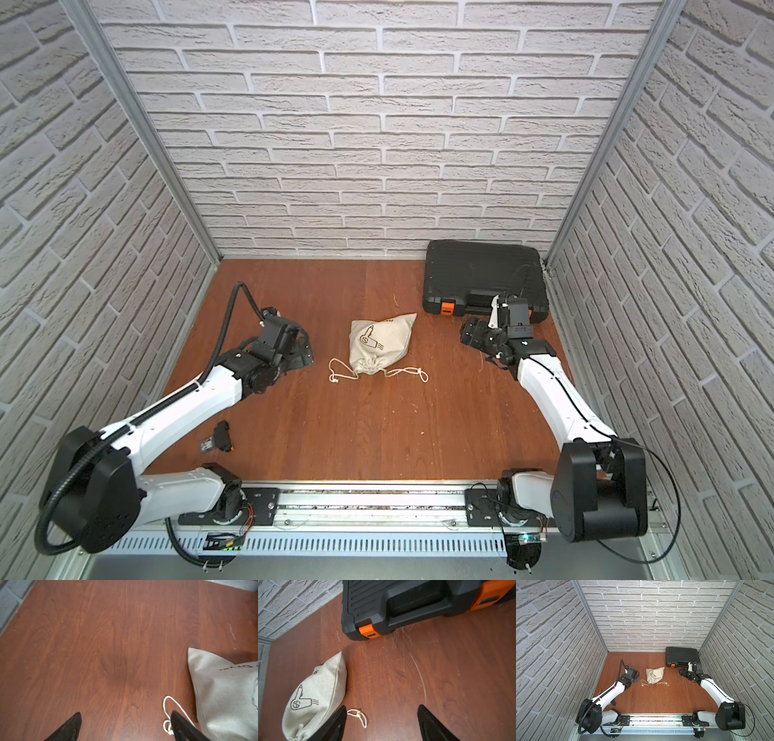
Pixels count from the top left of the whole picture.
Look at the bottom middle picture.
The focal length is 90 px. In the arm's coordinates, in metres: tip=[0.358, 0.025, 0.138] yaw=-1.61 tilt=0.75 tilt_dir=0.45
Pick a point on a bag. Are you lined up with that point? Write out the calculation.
Bag: pixel (313, 698)
Going straight down, the gripper lands at: (405, 692)
Gap right in the picture: about -0.232 m
Gap up in the picture: about -0.021 m
Picture right, in the arm's axes = (cos(yaw), sin(yaw)) = (cos(-1.61), sin(-1.61)) = (-0.039, -0.999)
Picture up, in the arm's axes = (-sin(yaw), cos(yaw)) = (0.999, -0.039)
Move = gap right * picture right + gap up * picture up = -0.232 * (-0.039, -0.999) + (-0.021) * (0.999, -0.039) = (-0.012, 0.233) m
Target = tip + move = (0.358, 0.025) + (-0.012, 0.233) = (0.346, 0.258) m
Length of the move = sqrt((-0.012)^2 + 0.233^2) = 0.233 m
Lined up (within 0.02 m)? 0.233 >= 0.02, so no
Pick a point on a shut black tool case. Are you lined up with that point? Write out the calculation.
Shut black tool case: pixel (397, 600)
Going straight down, the gripper lands at: (405, 692)
Gap right in the picture: about 0.000 m
Gap up in the picture: about 0.182 m
Picture right, in the arm's axes = (cos(yaw), sin(yaw)) = (cos(-1.61), sin(-1.61)) = (-0.039, -0.999)
Picture up, in the arm's axes = (-sin(yaw), cos(yaw)) = (0.999, -0.039)
Move = gap right * picture right + gap up * picture up = 0.000 * (-0.039, -0.999) + 0.182 * (0.999, -0.039) = (0.182, -0.007) m
Target = tip + move = (0.358, 0.025) + (0.182, -0.007) = (0.540, 0.018) m
Length of the move = sqrt(0.182^2 + (-0.007)^2) = 0.182 m
Lined up (within 0.02 m)? 0.182 >= 0.02, so no
